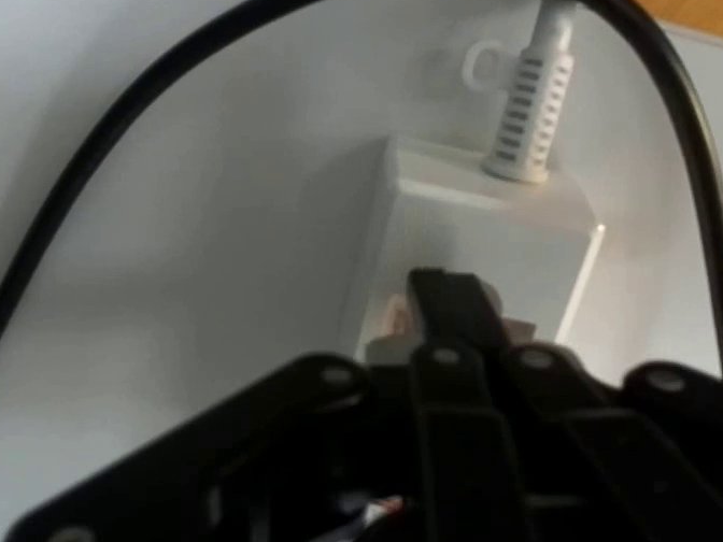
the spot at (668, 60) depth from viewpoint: 0.179 meters.
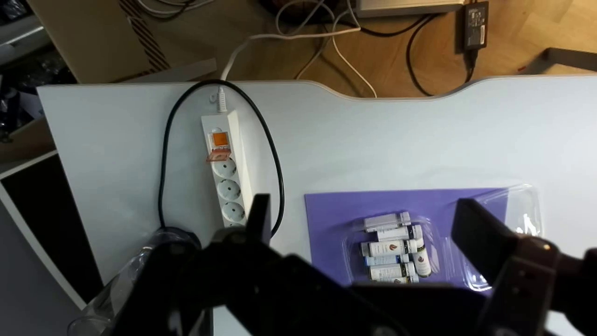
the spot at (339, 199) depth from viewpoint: 0.589 meters.
